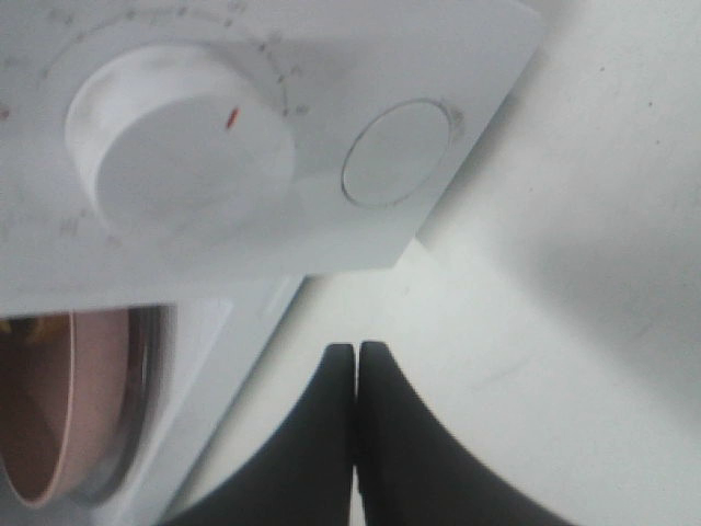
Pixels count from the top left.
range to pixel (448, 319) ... 19.4 cm
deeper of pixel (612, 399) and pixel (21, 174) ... Pixel (612, 399)
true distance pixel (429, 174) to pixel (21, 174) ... 10.2 cm
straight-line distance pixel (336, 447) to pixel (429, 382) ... 12.9 cm
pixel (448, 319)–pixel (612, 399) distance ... 5.8 cm
